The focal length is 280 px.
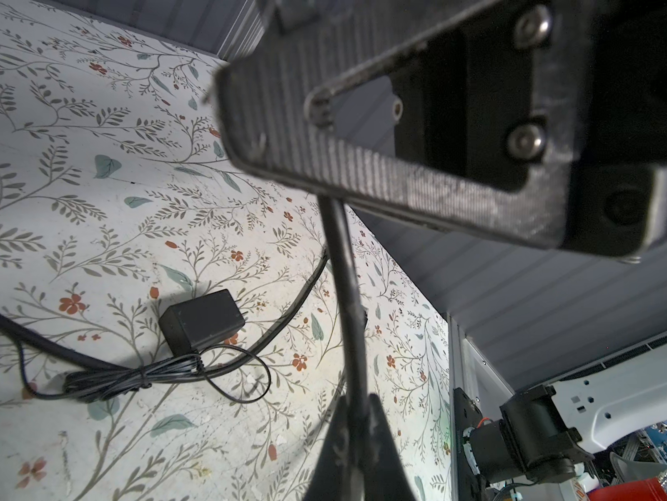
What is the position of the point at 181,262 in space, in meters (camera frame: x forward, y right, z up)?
(0.270, -0.137, -0.010)

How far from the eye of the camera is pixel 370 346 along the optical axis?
1.278 feet

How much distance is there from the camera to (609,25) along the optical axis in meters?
0.06

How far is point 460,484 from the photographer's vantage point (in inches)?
13.69

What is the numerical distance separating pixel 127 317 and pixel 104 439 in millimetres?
72

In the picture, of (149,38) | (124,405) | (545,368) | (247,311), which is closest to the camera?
(124,405)

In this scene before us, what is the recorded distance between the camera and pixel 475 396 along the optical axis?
516mm

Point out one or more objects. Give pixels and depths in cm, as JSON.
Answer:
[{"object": "power adapter", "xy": [201, 318], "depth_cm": 22.4}]

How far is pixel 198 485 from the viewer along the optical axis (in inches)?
7.42

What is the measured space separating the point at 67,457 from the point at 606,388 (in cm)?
46.7

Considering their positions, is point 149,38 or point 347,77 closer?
point 347,77

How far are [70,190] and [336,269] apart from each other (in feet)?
0.90

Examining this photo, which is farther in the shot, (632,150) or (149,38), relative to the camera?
(149,38)

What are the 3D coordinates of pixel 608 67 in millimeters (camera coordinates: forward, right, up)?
(58, 63, 39)

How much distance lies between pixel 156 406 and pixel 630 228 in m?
0.25

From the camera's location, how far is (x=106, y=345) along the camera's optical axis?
0.20m

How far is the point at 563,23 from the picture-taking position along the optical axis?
53 millimetres

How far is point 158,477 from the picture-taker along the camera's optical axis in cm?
17.9
